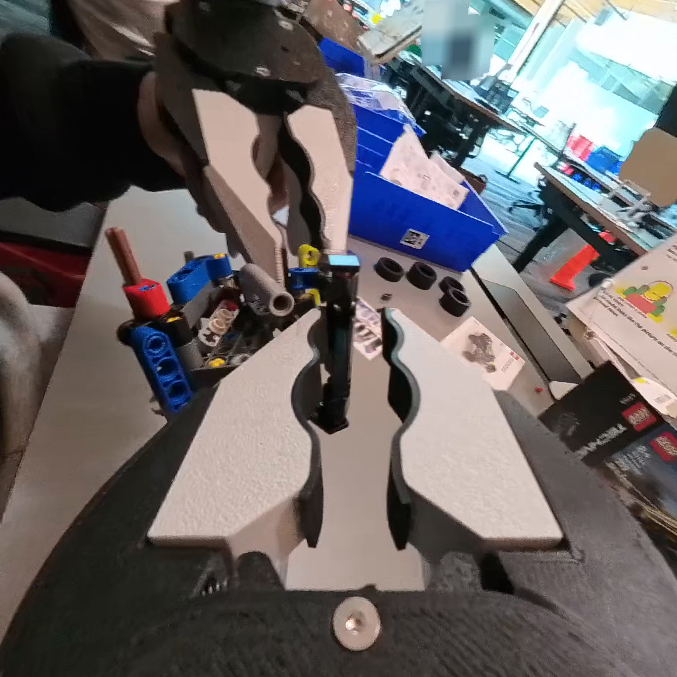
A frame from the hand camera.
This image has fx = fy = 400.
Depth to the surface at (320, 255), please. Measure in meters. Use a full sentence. The distance from the camera to the surface at (320, 255) is 0.16 metres.
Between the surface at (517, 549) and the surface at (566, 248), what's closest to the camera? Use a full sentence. Of the surface at (517, 549) and the surface at (566, 248), the shallower in depth is the surface at (517, 549).
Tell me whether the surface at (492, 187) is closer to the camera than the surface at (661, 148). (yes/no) no
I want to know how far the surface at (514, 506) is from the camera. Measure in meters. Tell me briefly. The depth of the surface at (514, 506) is 0.07 metres.
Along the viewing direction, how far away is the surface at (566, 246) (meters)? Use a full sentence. The photo places the surface at (566, 246) at a depth of 2.69 metres.
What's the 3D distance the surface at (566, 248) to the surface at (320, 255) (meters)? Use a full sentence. The distance of the surface at (566, 248) from the surface at (320, 255) is about 3.05 metres.
